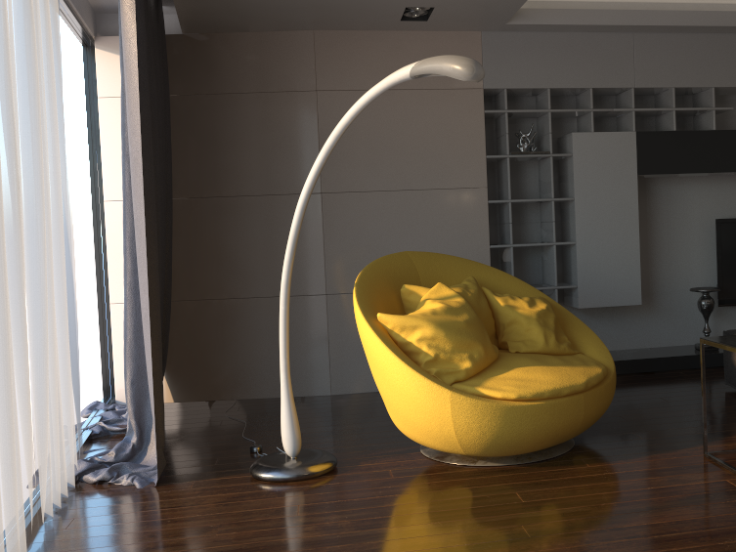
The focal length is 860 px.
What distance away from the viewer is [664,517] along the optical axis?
314 centimetres

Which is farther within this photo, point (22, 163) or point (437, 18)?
point (437, 18)

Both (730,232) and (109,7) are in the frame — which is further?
(730,232)

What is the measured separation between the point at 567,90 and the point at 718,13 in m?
1.21

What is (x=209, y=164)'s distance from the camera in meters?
6.04

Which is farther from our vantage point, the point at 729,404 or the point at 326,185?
the point at 326,185

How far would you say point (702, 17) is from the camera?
5861mm

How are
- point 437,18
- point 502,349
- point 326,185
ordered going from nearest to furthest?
point 502,349 < point 437,18 < point 326,185

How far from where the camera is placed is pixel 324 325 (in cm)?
603

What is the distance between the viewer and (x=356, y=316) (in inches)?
161

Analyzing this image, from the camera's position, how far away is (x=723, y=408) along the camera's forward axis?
481cm

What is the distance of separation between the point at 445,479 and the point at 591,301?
2.71m

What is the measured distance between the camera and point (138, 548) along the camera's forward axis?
3.32 meters

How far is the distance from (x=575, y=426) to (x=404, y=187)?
99.6 inches

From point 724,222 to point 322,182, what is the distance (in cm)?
313

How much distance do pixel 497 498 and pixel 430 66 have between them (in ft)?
5.77

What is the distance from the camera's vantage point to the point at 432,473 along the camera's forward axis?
13.0ft

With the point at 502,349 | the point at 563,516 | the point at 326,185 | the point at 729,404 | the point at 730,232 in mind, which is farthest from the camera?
the point at 730,232

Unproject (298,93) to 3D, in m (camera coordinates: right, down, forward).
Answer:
(-0.46, -1.24, 5.95)

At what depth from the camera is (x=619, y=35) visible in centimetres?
605

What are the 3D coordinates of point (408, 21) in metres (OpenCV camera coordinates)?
(0.27, -1.69, 5.71)

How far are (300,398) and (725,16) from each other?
160 inches

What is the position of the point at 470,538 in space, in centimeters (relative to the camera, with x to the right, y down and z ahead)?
(37, 95, 310)
